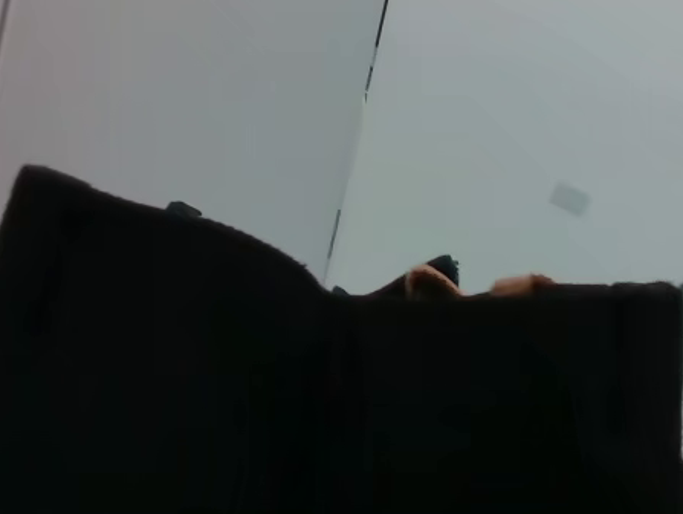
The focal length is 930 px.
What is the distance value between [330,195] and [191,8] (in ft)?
0.864

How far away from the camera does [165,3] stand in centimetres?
59.5

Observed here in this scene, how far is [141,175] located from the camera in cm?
61.2

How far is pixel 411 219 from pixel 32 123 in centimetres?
39.3

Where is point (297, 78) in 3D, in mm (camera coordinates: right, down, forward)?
(-36, -144, 752)

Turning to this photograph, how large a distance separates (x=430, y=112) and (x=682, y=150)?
218 millimetres

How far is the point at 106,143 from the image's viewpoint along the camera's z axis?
576 millimetres

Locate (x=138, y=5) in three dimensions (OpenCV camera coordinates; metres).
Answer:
(-0.124, -0.154, 0.574)

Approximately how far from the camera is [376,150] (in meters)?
0.852

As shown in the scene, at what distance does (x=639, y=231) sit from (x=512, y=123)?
0.468ft

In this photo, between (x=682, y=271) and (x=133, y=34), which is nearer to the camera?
(x=133, y=34)

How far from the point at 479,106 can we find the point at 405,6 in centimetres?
11.8

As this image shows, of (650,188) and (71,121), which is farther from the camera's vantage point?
(650,188)

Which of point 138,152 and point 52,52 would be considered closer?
point 52,52

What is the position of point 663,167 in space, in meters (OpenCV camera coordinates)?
(0.263, -0.073, 0.757)

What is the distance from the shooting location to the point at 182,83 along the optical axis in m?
0.629

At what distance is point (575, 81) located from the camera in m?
0.789

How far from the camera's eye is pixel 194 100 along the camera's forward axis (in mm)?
643

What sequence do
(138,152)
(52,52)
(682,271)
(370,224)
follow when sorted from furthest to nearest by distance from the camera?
(370,224) → (682,271) → (138,152) → (52,52)

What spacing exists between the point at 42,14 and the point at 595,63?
1.524ft

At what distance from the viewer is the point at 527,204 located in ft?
2.617

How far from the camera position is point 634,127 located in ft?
2.520

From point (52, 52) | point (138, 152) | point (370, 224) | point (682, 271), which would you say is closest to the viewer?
point (52, 52)
